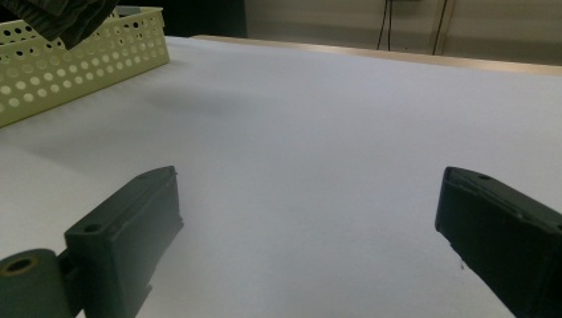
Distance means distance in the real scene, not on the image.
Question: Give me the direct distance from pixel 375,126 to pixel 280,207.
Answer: 13.0 centimetres.

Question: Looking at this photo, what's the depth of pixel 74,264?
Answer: 6.0 centimetres.

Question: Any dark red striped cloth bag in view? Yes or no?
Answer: No.

